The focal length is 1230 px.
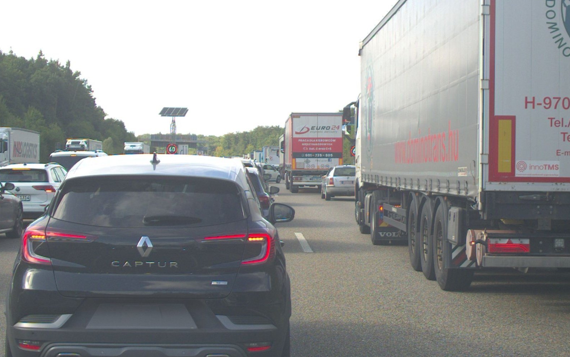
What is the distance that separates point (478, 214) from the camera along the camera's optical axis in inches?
517

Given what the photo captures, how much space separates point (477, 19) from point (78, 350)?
608 centimetres

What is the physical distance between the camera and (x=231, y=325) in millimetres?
7134

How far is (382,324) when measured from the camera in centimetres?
1158

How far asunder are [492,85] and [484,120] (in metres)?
0.38

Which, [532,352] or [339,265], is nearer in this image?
[532,352]

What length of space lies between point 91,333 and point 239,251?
3.23 ft

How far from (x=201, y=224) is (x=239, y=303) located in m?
0.54

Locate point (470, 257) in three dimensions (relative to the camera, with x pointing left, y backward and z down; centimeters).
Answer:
(-207, -1367, 87)

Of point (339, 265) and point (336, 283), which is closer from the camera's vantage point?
point (336, 283)

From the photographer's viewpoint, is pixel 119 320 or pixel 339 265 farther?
pixel 339 265

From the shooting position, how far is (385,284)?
15261 mm

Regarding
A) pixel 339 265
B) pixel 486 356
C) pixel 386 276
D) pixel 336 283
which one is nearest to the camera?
pixel 486 356

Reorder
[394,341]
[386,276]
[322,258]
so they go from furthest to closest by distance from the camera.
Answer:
[322,258] > [386,276] > [394,341]

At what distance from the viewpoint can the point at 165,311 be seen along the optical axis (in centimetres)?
719

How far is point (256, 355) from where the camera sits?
719 centimetres

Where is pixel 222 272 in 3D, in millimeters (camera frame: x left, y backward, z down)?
(369, -7176, 547)

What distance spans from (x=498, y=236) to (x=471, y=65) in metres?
1.81

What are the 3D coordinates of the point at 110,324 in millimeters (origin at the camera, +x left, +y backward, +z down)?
(1016, -7155, 848)

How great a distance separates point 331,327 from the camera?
36.8 ft

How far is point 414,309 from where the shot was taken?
12849 mm

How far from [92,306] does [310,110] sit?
174ft

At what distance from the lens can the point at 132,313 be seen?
7.14m
